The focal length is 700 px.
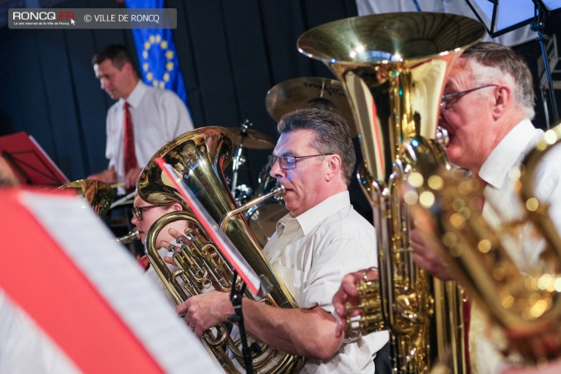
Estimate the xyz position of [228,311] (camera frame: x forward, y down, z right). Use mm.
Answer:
(2262, 403, -167)

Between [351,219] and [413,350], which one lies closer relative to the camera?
[413,350]

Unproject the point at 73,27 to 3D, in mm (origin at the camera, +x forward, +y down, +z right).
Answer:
(6613, -1510, -1964)

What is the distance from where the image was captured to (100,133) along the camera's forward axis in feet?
21.7

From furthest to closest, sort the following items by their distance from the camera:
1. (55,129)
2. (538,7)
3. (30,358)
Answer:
(55,129) → (538,7) → (30,358)

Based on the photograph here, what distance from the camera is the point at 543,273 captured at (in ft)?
4.08

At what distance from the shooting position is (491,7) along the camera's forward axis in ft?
10.1

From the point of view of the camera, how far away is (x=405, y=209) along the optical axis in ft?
4.93

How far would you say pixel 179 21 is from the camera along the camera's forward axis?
18.8ft

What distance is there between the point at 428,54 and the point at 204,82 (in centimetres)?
416

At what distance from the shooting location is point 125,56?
5293 millimetres

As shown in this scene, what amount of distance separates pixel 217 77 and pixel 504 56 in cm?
373

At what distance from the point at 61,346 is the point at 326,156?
1.86 m

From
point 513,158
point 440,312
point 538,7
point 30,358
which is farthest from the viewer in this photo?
point 538,7

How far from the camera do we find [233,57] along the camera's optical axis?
5414 mm

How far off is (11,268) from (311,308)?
143 cm

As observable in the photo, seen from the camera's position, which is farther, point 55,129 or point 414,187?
point 55,129

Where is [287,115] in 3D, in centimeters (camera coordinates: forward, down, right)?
(271, -28, 3)

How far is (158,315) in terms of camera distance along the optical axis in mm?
840

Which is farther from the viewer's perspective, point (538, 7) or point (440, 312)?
point (538, 7)

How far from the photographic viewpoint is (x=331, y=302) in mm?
2131

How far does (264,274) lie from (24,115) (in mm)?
5652

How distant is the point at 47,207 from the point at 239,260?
2.45ft
